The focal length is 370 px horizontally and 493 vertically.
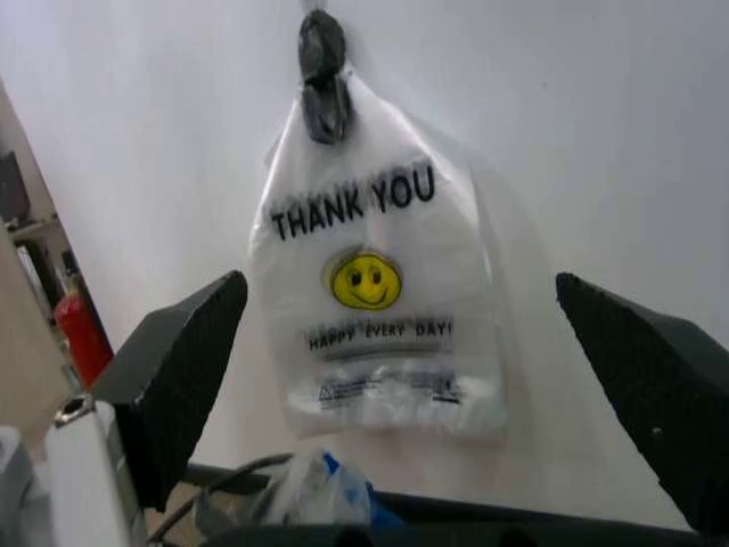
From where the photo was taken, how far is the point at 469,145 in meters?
0.432

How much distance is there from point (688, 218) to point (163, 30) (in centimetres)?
71.1

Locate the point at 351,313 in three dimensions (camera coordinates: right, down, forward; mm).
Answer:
(-15, 42, 532)

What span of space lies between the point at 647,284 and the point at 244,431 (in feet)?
2.342

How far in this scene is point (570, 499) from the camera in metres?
0.506

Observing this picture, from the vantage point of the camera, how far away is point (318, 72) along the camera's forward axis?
445mm

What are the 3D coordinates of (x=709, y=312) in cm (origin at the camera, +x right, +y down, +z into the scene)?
(35.9, 3.0, 38.0)

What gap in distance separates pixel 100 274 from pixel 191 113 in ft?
1.537

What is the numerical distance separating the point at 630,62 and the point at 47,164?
1.070m

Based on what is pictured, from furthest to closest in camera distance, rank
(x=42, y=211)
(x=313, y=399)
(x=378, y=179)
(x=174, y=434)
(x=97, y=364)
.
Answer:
(x=42, y=211) > (x=97, y=364) > (x=313, y=399) > (x=378, y=179) > (x=174, y=434)

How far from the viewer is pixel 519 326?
46.5 centimetres

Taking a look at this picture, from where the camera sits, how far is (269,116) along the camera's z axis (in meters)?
0.538

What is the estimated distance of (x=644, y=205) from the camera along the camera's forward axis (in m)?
0.378

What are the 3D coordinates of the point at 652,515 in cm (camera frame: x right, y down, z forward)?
(36.7, 22.9, 46.5)

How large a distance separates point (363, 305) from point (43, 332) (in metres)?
2.091

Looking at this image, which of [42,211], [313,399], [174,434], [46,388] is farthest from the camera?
[42,211]

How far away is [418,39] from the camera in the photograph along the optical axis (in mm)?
424

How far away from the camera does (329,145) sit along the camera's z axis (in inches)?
18.72

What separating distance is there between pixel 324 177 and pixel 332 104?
0.072m

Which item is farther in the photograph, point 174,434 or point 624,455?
point 624,455

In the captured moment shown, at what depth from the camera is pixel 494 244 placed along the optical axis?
45.0 centimetres

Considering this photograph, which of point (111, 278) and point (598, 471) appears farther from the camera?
point (111, 278)

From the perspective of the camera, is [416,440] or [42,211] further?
[42,211]
